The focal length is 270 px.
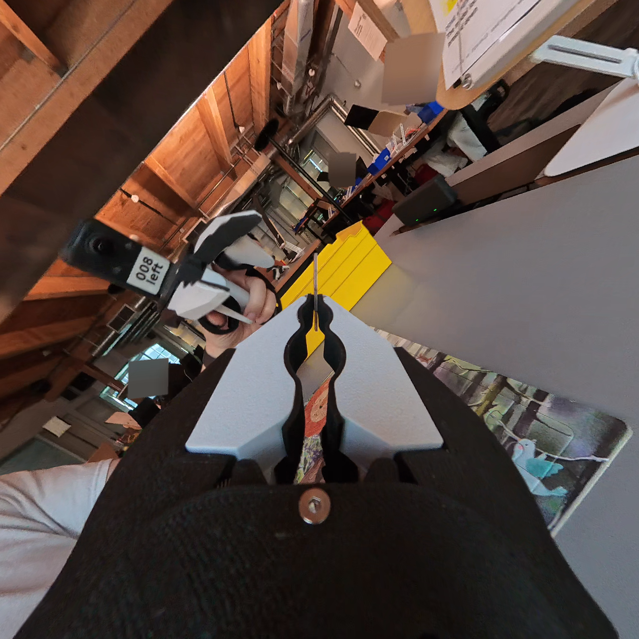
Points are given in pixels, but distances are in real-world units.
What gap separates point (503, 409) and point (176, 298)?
0.803 ft

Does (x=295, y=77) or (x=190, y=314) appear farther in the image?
(x=295, y=77)

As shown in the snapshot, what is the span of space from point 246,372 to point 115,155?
147.05 inches

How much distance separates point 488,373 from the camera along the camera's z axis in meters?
0.194

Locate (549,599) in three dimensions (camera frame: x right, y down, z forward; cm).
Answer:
(3.4, 4.2, 4.0)

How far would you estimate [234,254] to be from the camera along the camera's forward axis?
239mm

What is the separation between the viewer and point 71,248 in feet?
0.713

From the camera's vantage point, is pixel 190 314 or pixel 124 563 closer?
pixel 124 563

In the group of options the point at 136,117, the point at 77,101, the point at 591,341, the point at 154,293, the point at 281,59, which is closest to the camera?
the point at 591,341

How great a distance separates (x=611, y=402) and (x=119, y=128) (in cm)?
375.2

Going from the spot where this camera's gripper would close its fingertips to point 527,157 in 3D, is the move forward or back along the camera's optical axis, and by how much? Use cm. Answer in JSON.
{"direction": "forward", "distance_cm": 22.5}

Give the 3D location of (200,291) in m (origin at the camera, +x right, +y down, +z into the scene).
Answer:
(-0.077, -0.018, 0.175)

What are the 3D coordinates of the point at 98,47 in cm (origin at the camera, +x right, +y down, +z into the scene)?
(-183.6, -225.9, 222.9)

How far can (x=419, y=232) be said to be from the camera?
1.717 ft

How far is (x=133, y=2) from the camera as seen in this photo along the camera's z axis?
2.241m

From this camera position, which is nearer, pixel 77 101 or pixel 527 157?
pixel 527 157

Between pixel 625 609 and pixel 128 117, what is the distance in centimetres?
378.0

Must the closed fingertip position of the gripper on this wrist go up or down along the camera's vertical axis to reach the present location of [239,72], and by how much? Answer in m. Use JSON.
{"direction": "up", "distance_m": 4.279}

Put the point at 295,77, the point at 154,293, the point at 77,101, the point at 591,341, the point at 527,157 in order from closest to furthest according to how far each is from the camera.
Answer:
the point at 591,341 → the point at 154,293 → the point at 527,157 → the point at 77,101 → the point at 295,77

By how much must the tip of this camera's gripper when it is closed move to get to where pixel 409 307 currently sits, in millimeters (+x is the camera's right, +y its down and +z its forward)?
(120, -3, 201)

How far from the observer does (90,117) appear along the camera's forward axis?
2.431m

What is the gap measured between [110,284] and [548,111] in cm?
632.8

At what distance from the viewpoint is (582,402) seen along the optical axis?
0.459 feet

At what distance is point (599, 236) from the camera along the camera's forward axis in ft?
0.657

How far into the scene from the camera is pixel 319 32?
461.5 cm

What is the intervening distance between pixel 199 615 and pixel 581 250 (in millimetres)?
289

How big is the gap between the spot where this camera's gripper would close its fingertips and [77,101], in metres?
3.453
